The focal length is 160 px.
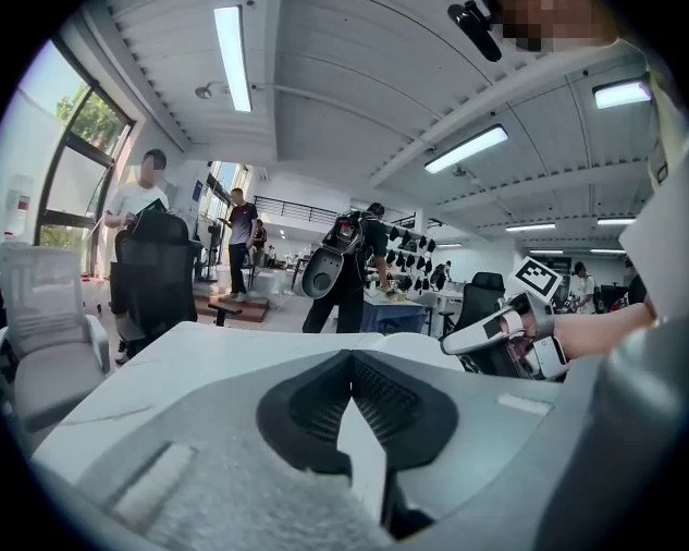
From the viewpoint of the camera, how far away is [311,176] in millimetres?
2872

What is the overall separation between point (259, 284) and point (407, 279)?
10.426 feet

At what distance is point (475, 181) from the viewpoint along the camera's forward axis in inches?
77.05

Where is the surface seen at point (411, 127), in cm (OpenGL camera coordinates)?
(88.9, 194.8, -161.5)

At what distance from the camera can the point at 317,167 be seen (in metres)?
2.856

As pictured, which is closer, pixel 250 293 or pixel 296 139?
pixel 296 139

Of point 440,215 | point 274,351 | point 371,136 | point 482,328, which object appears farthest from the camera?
point 440,215

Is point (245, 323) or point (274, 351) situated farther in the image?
point (245, 323)

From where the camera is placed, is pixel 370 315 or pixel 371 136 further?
pixel 371 136

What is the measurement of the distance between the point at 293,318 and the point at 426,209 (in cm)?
384.7

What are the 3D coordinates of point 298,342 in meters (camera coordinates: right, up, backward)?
(-0.137, -0.202, -0.469)

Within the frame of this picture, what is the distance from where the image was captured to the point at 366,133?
74.96 inches

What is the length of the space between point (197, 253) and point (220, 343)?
4110 millimetres

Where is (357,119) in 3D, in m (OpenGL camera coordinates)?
(0.164, 2.061, -1.652)

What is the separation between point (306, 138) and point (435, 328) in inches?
152.75

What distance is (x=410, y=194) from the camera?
3.474m

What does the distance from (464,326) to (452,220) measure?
11.747 ft

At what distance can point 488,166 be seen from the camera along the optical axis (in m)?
1.793

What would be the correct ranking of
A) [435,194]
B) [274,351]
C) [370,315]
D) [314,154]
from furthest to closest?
[435,194], [314,154], [370,315], [274,351]

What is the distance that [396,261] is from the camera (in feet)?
9.571

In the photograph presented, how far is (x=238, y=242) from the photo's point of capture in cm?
225.2

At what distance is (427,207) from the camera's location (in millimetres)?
3650

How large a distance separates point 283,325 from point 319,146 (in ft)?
9.670
